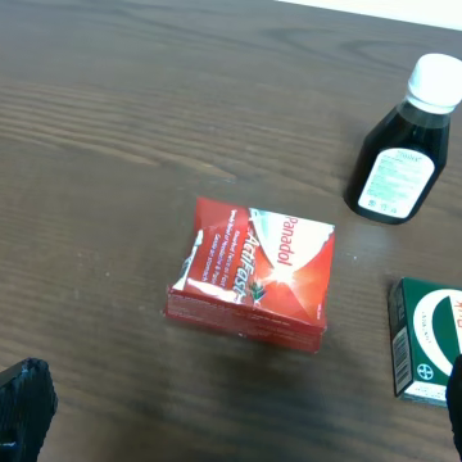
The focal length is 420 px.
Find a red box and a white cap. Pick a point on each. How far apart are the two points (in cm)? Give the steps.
Red box: pixel (257, 272), depth ~ 22.2 cm
White cap: pixel (439, 84), depth ~ 22.6 cm
Difference across the image ~ 14.3 cm
Depth difference = 22.6 - 22.2 = 0.4 cm
Total distance = sqrt(difference across the image**2 + depth difference**2) = sqrt(14.3**2 + 0.4**2) = 14.3 cm
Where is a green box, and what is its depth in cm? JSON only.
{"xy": [458, 340], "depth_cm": 21.4}
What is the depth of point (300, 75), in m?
0.422
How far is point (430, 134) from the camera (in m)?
0.242
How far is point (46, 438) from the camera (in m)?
0.191
